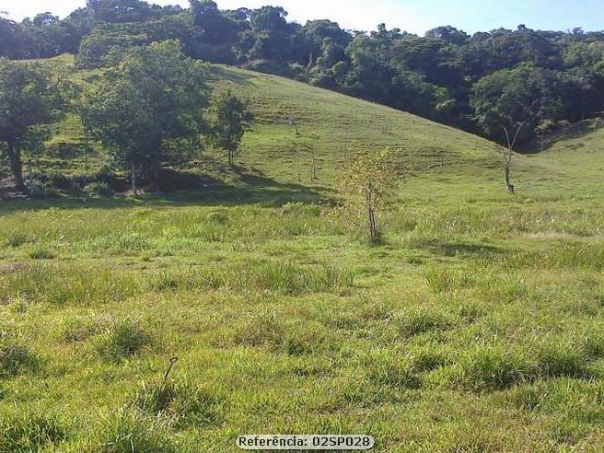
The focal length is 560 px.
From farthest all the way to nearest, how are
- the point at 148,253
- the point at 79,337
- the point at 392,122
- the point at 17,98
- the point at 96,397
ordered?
the point at 392,122
the point at 17,98
the point at 148,253
the point at 79,337
the point at 96,397

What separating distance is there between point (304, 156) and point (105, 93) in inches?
726

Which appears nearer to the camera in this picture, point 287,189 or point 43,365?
point 43,365

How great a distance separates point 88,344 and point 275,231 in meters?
12.6

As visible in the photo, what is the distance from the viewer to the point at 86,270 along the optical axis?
12783 millimetres

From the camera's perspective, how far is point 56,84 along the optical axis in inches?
1616

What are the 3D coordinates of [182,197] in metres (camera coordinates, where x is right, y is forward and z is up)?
(-7.71, 36.32, 1.88)

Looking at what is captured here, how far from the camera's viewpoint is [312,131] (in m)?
58.8

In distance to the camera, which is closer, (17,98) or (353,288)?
(353,288)

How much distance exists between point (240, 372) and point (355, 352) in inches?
63.7

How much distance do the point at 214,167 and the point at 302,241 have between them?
28.8 metres

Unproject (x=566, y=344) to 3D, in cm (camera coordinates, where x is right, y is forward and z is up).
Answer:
(343, 724, -153)

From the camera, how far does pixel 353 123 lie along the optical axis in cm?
6289

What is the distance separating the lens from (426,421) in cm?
565

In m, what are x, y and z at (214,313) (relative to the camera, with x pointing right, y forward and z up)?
(-1.43, 9.24, -1.43)

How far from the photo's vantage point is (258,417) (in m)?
5.66

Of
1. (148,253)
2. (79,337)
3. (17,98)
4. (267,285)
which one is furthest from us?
(17,98)

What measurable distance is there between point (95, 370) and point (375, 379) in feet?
11.0

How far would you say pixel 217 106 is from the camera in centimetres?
4575

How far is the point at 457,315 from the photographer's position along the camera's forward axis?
8995 mm

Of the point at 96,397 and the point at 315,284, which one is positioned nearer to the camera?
the point at 96,397

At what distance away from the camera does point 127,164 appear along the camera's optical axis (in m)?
39.6

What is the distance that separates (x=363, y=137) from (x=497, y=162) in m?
13.6
